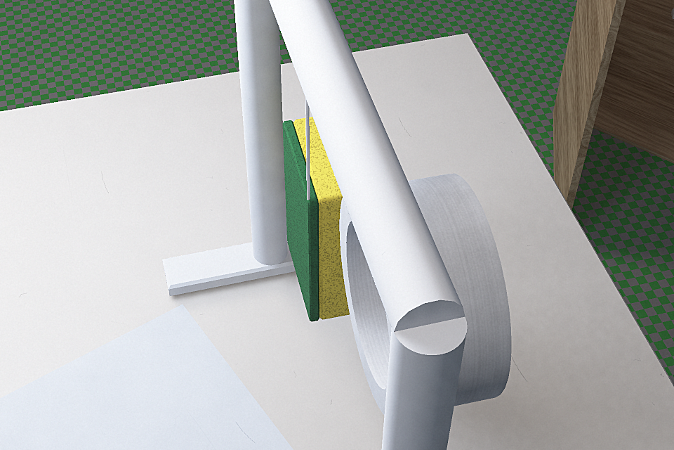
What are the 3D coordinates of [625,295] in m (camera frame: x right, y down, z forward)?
(0.543, 0.133, 1.971)

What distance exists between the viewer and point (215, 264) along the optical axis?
782mm

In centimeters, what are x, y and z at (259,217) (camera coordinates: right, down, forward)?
(-5.5, -0.5, 74.5)

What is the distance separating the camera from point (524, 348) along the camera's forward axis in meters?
0.748

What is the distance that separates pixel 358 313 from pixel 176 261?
310mm

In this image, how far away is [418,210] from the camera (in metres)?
0.390

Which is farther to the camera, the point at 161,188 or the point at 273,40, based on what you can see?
the point at 161,188

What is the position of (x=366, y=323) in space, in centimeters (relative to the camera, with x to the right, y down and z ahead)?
(1.4, 4.7, 50.2)

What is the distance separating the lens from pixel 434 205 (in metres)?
0.437

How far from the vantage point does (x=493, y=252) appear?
42.5 cm

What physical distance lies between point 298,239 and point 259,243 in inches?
5.52

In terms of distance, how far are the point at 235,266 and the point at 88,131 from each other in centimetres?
21.1

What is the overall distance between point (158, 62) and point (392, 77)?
156.1cm

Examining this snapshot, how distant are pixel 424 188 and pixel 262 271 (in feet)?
1.143

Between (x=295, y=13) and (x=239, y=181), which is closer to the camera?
(x=295, y=13)

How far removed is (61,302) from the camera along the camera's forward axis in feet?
2.533

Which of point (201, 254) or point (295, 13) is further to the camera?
point (201, 254)

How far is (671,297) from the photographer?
197.0cm

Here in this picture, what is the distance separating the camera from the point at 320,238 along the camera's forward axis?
59.1 cm

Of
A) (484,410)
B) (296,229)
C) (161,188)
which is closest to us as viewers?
(296,229)

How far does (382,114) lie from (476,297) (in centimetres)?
51.0

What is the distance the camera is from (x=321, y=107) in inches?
16.87

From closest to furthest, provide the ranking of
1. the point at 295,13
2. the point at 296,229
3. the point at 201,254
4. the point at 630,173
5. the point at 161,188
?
1. the point at 295,13
2. the point at 296,229
3. the point at 201,254
4. the point at 161,188
5. the point at 630,173
